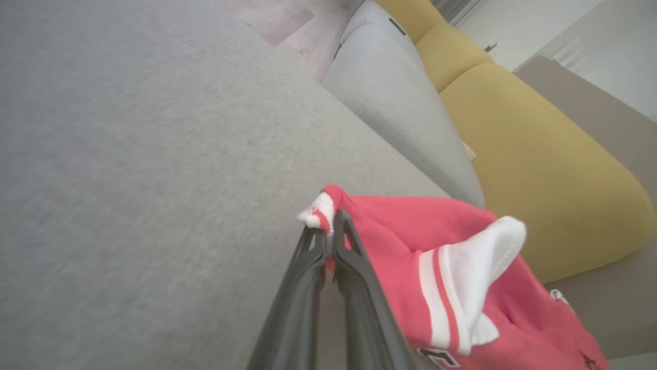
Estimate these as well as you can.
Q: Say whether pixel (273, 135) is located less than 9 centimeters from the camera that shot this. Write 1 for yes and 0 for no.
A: 0
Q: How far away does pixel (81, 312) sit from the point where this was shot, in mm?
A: about 88 millimeters
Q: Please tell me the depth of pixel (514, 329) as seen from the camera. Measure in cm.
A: about 20.6 centimeters
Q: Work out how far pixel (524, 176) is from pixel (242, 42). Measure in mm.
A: about 869 millimeters
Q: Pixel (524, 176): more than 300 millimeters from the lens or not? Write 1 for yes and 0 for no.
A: 1
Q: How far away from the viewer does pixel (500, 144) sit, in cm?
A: about 91.2 centimeters
